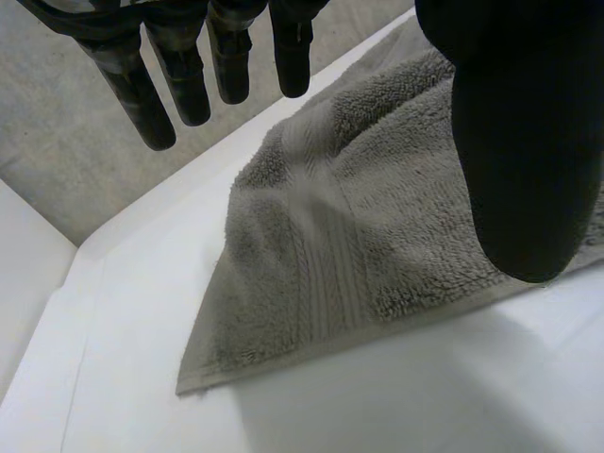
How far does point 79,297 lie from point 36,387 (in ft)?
0.361

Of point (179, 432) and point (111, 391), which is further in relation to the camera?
point (111, 391)

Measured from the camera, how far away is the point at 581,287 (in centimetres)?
11.8

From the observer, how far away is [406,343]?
0.442 feet

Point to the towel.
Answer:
[359,245]

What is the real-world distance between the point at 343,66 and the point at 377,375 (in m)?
0.513

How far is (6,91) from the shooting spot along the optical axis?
470 millimetres

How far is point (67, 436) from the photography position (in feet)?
0.643

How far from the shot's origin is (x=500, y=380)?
110 millimetres

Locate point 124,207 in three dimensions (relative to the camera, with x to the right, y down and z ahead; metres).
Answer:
(-0.277, -0.035, 0.571)

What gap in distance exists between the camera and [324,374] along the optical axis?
14.3cm

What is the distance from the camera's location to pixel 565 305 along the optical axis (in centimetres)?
11.6

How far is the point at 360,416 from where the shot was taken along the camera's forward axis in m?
0.123

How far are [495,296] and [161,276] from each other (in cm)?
23.9

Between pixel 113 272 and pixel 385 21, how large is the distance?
56.8 centimetres

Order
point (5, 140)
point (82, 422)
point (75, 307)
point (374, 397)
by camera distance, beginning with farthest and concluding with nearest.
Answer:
1. point (5, 140)
2. point (75, 307)
3. point (82, 422)
4. point (374, 397)

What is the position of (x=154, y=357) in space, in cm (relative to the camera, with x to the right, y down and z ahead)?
(-8.5, 7.3, 21.1)

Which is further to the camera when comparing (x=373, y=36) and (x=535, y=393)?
(x=373, y=36)
